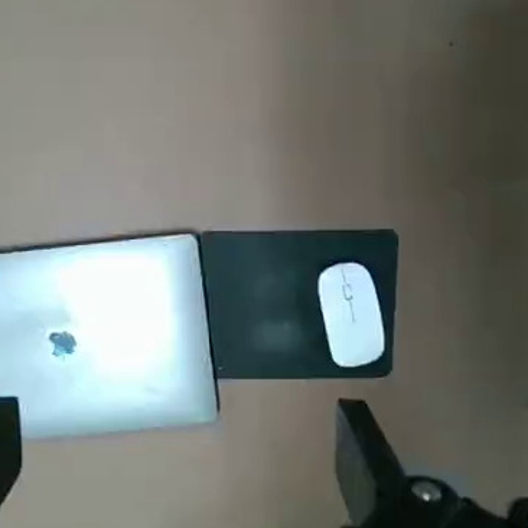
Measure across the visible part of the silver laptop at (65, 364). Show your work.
Physical size ≈ 20.7 cm
Edges: (54, 249), (73, 434)
Apparent size = √((73 - 54)² + (434 - 249)²) = 186 px
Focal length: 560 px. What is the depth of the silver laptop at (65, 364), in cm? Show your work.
Distance from the camera = focal length × physical size / apparent size = 560 × 20.7 / 186 = 62.3 cm
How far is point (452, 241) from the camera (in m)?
0.58
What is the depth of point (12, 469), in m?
0.14
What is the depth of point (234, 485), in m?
0.63
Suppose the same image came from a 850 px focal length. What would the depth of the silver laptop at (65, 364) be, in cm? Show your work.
Distance from the camera = focal length × physical size / apparent size = 850 × 20.7 / 186 = 94.6 cm
